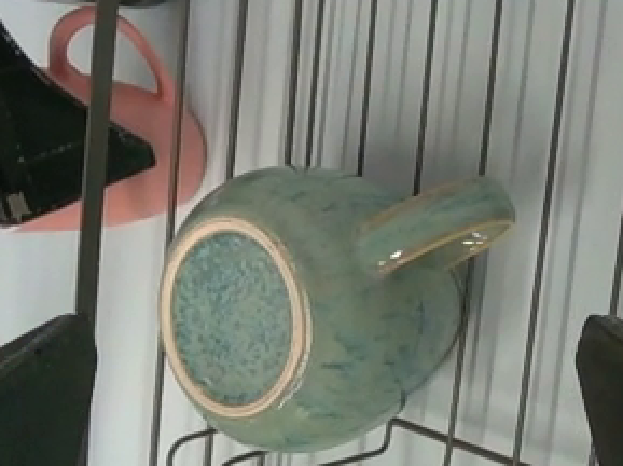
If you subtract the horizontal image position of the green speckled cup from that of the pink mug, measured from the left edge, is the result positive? No
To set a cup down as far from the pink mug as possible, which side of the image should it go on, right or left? Right
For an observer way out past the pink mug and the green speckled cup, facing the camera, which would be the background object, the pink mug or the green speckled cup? The green speckled cup
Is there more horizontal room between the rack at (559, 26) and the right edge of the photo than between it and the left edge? No
